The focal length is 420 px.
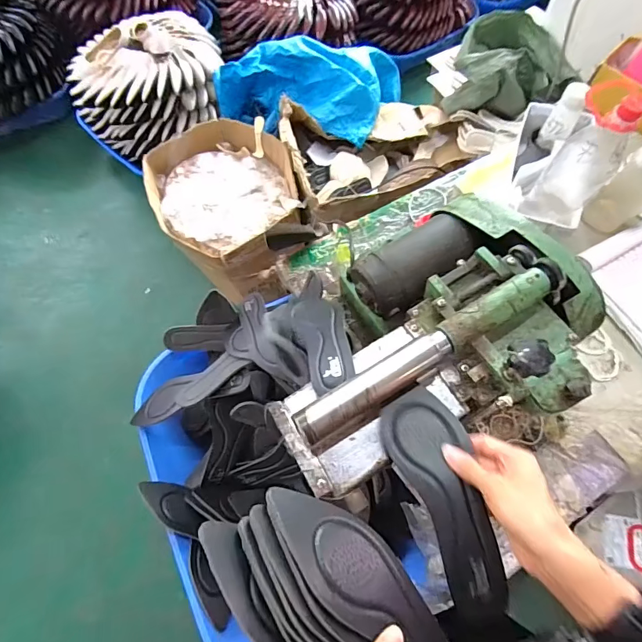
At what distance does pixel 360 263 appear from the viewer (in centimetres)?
57.3

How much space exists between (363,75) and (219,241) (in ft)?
2.481

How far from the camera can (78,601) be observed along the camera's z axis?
1.195 meters

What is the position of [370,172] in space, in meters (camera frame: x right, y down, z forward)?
(0.156, -0.471, 1.334)

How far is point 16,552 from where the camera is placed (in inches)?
47.23

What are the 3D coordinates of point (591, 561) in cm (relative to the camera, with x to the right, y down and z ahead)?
(20.0, 17.7, 31.0)

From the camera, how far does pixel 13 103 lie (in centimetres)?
157.6

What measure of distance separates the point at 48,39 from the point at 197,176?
1011mm

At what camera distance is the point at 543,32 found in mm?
1096

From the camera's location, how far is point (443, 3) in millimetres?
1694

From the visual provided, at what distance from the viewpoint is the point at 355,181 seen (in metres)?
1.249

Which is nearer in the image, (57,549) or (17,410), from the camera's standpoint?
(57,549)

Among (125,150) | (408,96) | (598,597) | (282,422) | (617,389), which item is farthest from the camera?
(408,96)

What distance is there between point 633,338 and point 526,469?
485mm

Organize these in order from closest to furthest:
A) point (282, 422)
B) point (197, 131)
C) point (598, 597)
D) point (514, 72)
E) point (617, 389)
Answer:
point (598, 597)
point (282, 422)
point (617, 389)
point (514, 72)
point (197, 131)

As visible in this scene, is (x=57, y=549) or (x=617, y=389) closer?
(x=617, y=389)

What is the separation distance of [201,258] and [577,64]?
109.9 cm

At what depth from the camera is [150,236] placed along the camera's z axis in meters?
1.623

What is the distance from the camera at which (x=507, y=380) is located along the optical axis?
0.424m

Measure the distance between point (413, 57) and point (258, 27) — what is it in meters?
0.669

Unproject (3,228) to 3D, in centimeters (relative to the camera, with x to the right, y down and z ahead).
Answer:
(-123.8, -35.8, 163.7)

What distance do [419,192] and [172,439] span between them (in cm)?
69.4

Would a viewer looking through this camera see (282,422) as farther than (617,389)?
No
